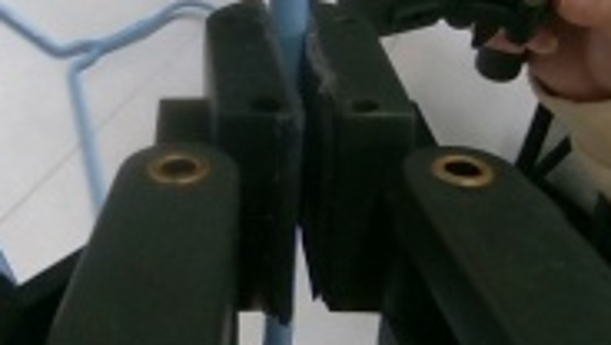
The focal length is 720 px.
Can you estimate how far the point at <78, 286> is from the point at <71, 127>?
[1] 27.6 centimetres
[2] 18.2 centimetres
1
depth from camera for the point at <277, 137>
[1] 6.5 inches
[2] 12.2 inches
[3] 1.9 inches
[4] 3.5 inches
4
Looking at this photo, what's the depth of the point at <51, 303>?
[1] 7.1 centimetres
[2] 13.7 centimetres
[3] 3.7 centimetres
1
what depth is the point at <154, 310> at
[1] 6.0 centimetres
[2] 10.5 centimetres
1
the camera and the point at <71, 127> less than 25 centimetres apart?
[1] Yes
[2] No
2
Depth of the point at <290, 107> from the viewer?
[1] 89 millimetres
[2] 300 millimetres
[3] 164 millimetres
1
